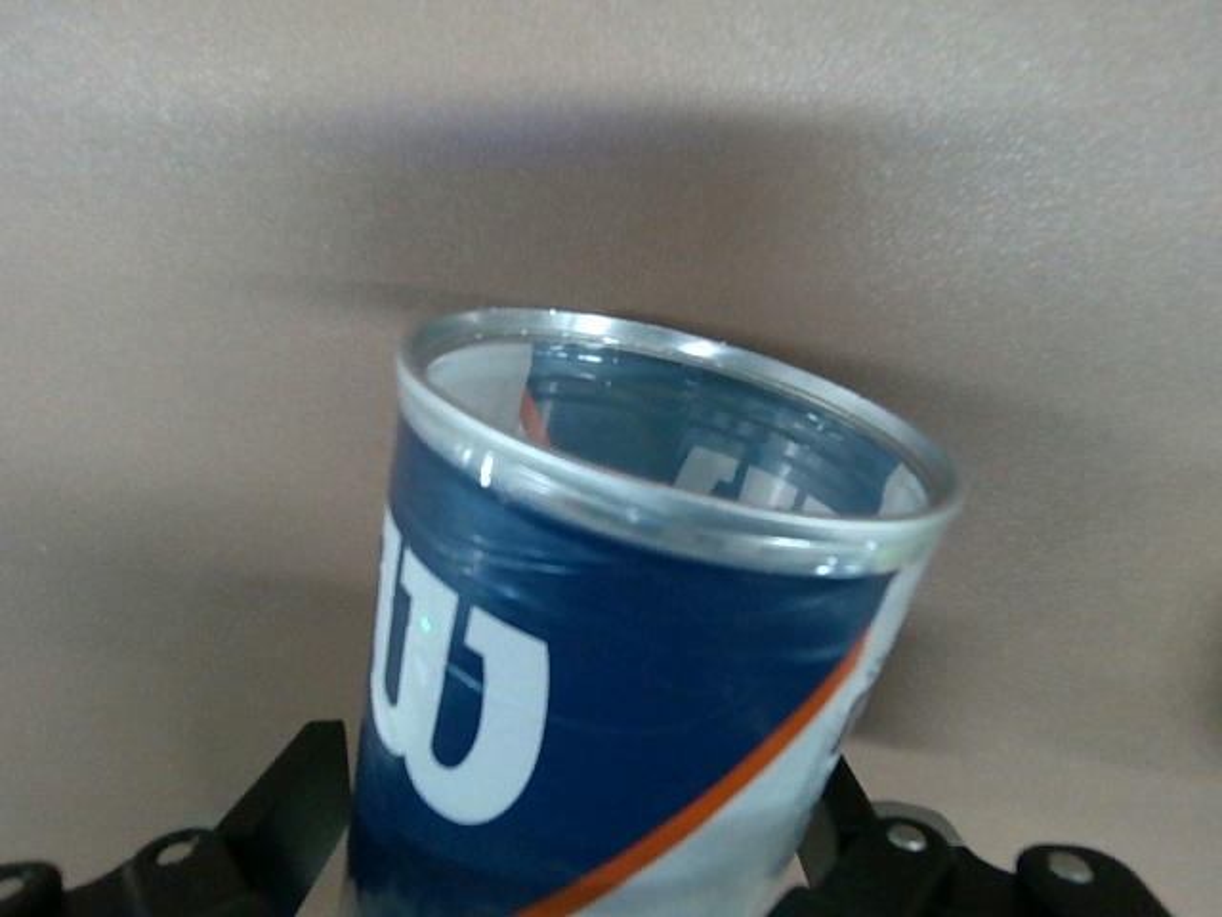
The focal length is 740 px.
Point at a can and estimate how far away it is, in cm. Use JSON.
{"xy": [629, 650], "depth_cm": 8.9}
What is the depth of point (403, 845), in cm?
10.5
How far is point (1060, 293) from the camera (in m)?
0.119
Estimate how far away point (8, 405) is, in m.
0.161
